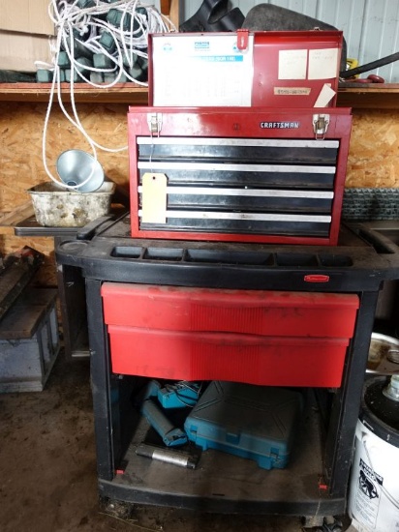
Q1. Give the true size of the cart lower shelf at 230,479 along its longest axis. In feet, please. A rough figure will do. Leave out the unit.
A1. 2

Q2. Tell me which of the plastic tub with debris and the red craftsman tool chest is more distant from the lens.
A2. plastic tub with debris

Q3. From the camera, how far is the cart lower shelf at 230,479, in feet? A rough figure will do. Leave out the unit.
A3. 5

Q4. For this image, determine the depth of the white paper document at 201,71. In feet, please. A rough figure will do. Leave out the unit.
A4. 5

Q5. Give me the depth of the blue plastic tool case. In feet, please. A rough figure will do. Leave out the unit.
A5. 5

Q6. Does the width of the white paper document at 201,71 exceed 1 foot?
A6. no

